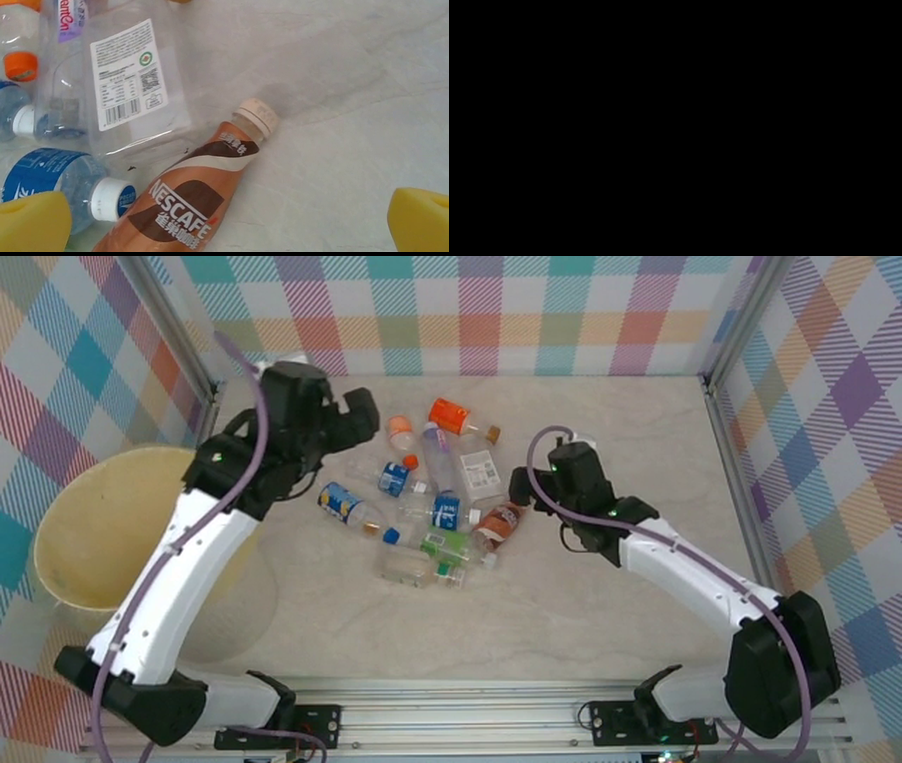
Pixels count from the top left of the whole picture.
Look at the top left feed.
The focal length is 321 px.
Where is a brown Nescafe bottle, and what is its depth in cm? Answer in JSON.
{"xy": [187, 208], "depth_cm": 20.2}
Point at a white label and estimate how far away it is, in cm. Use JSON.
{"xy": [129, 77], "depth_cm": 25.8}
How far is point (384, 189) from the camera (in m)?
0.226
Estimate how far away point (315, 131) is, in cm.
25.3
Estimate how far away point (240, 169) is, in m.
0.230
